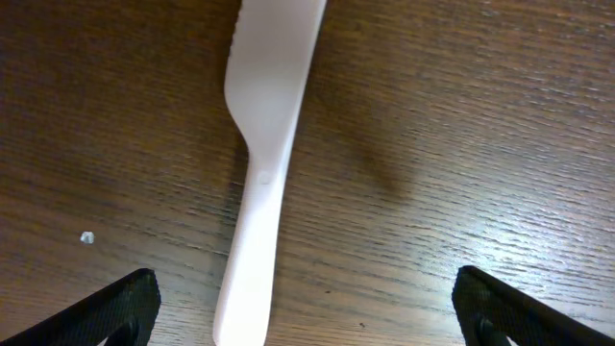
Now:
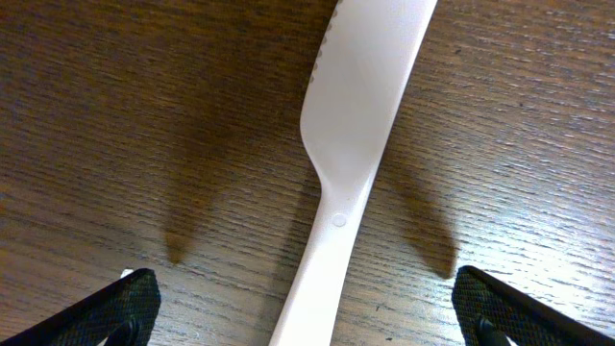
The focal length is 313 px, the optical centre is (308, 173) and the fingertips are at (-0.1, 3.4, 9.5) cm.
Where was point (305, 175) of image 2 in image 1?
[236, 141]
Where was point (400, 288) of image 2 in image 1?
[332, 244]
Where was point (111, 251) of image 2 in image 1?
[71, 215]
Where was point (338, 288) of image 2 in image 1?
[272, 252]
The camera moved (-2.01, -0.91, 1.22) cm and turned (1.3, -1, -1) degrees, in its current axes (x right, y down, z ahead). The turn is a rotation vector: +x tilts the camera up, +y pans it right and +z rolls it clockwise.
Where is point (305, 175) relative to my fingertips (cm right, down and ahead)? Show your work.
Same point in image 1: (236, 141)
Lens distortion: small
With the camera's turn undone = (236, 141) rotated by (-1.3, 1, 1) degrees = (242, 147)
Disparity in x = 242 − 305 = -63 px
Pixels from centre = 242 − 308 = -66 px
Depth = (focal length × move right − pixels from centre × move ahead) / disparity = (313 × (-2.01) − (-66) × 1.22) / (-63) = (-629.13 − (-80.52)) / (-63) = -548.61 / (-63) = 8.7 cm
Right of the camera = (x − centre x) × depth / focal length = (305 − 308) × 8.7 / 313 = -0.1 cm
Down from the camera = (y − centre y) × depth / focal length = (175 − 173) × 8.7 / 313 = 0.1 cm
From the fingertips = (right, down, depth) − fingertips = (-0.1, 0.1, 8.7) − (-0.1, 3.4, 9.5) = (0.0, -3.3, -0.8) cm
Between the fingers? no
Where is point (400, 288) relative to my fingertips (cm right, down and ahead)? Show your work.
Same point in image 1: (332, 244)
Lens distortion: small
With the camera's turn undone = (332, 244) rotated by (-1.3, 1, 1) degrees = (336, 252)
Disparity in x = 336 − 400 = -64 px
Pixels from centre = 336 − 308 = 28 px
Depth = (focal length × move right − pixels from centre × move ahead) / disparity = (313 × (-2.01) − 28 × 1.22) / (-64) = (-629.13 − 34.16) / (-64) = -663.29 / (-64) = 10.4 cm
Right of the camera = (x − centre x) × depth / focal length = (400 − 308) × 10.4 / 313 = 3.1 cm
Down from the camera = (y − centre y) × depth / focal length = (288 − 173) × 10.4 / 313 = 3.8 cm
From the fingertips = (right, down, depth) − fingertips = (3.1, 3.8, 10.4) − (-0.1, 3.4, 9.5) = (3.2, 0.4, 0.9) cm
Between the fingers? maybe
